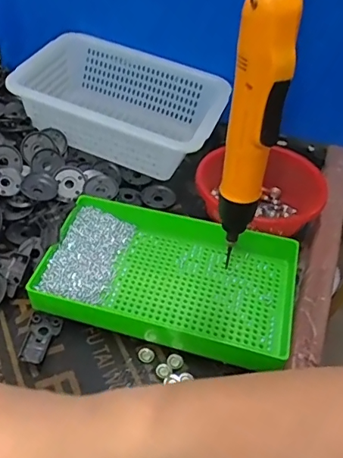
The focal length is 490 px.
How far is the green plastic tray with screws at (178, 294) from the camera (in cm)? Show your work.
Edges: (30, 277), (291, 334)
Physical size ≈ 27.8 cm
Size in pixels = sqrt((291 - 30)^2 + (334 - 277)^2) = 267 px
Depth = focal length * physical size / size in pixels = 490 * 27.8 / 267 = 51.0 cm
